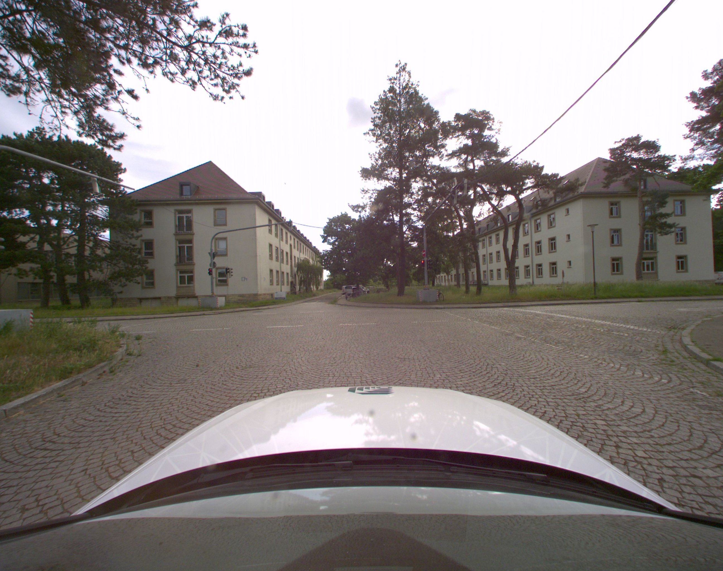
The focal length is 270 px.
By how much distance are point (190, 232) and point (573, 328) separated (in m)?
36.4

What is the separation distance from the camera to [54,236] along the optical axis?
77.2ft

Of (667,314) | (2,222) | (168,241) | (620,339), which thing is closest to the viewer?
(620,339)

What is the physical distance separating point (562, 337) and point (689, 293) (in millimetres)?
22068

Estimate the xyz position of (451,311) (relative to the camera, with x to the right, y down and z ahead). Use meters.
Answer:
(4.76, 1.51, 15.15)

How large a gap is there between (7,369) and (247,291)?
2825 cm

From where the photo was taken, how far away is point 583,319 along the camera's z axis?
10.7 metres

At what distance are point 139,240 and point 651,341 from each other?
41883mm

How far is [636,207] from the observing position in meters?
33.7

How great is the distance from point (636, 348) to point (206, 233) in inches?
1427

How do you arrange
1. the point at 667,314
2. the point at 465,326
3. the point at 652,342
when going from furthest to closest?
the point at 667,314 > the point at 465,326 > the point at 652,342

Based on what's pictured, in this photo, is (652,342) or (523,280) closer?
(652,342)

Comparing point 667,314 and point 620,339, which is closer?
point 620,339

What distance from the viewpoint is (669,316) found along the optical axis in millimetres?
10862

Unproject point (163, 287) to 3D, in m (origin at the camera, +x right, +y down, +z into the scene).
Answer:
(-23.52, 0.39, 31.37)

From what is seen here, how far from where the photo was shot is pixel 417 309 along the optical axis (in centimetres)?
1776

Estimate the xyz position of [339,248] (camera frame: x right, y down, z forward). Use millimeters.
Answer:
(-3905, -5081, 39155)

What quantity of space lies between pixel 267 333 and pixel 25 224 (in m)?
29.8

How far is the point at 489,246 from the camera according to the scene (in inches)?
2254

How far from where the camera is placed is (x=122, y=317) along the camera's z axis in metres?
18.3

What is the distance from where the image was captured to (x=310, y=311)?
17765 mm

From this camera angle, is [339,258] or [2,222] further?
[339,258]

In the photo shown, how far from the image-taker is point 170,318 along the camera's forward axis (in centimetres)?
1728
